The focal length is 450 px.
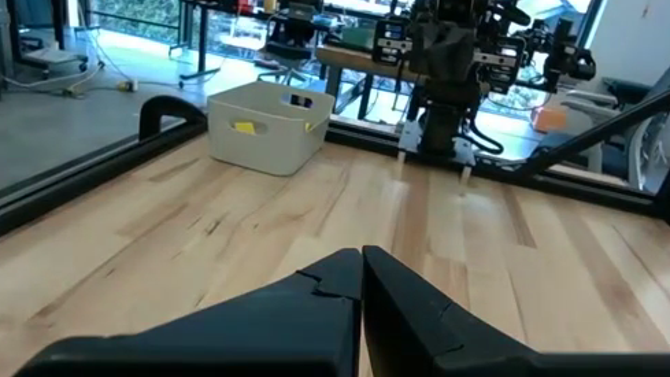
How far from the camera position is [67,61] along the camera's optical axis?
354.9 centimetres

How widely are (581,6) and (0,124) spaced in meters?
4.728

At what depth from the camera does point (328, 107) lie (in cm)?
71.9

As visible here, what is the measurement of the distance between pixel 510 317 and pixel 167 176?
1.341 feet

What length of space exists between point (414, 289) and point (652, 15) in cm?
491.7

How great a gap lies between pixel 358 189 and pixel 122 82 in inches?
140.16

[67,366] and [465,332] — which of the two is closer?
[67,366]

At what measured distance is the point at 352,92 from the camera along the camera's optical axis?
2917 mm

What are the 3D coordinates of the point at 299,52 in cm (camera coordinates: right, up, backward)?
(-30.4, 114.4, -373.7)

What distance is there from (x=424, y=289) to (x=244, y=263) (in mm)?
340

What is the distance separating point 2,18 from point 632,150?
3.954 meters

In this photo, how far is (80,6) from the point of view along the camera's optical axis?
4.379m

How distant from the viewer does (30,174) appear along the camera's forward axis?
2110 millimetres

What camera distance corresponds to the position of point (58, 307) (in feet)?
1.012

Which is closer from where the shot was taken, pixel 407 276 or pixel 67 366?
pixel 67 366

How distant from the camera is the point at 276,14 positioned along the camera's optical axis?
3.737 meters

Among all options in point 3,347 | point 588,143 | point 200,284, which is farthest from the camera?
point 588,143

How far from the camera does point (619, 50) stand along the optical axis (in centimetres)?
406.2

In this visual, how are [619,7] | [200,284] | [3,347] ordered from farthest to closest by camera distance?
[619,7], [200,284], [3,347]

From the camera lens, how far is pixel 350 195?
58.2 centimetres

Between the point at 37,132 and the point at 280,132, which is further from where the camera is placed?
the point at 37,132

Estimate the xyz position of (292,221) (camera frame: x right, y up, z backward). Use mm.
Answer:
(-47, -36, -488)

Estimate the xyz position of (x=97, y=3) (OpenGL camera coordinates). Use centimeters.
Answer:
(-245.3, 191.2, -446.4)
